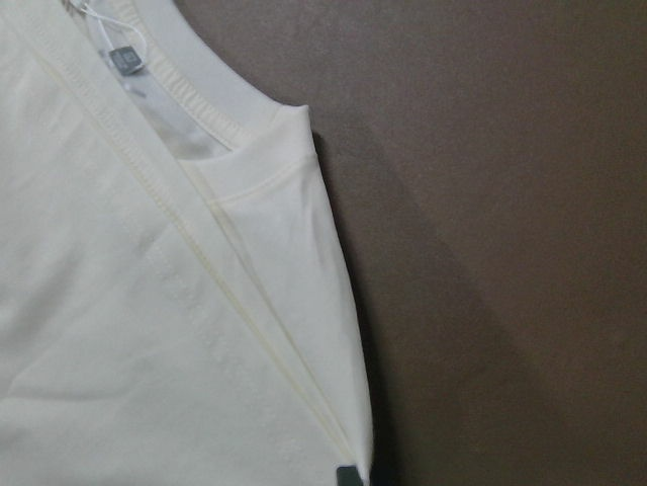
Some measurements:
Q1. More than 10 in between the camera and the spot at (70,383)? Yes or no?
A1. No

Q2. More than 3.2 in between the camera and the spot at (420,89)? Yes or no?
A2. Yes

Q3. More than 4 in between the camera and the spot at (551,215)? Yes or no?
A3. Yes

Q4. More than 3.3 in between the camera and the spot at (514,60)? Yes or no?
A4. Yes

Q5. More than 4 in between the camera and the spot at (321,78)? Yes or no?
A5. Yes

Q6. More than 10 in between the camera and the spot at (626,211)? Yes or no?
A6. No

